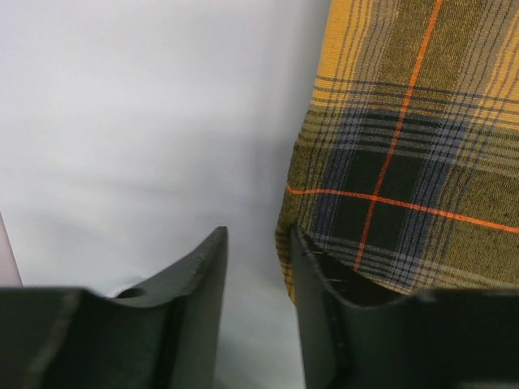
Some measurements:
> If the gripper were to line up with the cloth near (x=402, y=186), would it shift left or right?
Going by the photo, right.
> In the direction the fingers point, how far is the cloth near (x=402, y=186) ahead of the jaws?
Roughly 0.9 cm ahead of the tips.
